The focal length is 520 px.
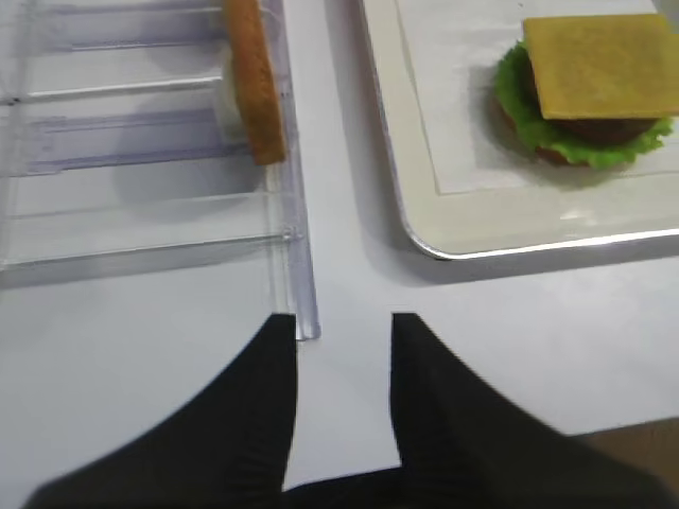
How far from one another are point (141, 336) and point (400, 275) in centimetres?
14.9

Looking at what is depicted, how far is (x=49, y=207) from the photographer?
313mm

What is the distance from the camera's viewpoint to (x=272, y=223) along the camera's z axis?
317 mm

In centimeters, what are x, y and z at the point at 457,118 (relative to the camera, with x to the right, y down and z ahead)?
(7.9, -7.6, 35.4)

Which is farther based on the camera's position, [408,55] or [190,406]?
[408,55]

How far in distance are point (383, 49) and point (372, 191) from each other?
113 millimetres

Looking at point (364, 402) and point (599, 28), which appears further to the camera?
point (599, 28)

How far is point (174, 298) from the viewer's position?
295mm

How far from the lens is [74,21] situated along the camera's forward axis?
37.1 centimetres

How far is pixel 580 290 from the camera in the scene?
311 mm

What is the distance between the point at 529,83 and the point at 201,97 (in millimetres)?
215

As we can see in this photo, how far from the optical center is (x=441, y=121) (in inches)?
13.88

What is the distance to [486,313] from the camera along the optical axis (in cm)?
30.2

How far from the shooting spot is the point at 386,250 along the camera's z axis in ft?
1.03

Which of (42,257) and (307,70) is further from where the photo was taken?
(307,70)

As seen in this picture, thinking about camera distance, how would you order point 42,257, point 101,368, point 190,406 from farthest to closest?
point 42,257, point 101,368, point 190,406

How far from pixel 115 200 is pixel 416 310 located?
19.2 cm

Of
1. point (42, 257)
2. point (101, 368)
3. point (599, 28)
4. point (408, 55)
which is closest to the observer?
point (101, 368)

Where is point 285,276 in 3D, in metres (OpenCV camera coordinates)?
(-0.032, 0.027, 0.304)

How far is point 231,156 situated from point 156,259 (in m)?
0.08

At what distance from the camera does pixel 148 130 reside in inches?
13.34

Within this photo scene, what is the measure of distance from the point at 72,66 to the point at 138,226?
0.436 ft

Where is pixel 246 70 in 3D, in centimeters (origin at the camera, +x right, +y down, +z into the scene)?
(-4.5, -7.6, 24.8)
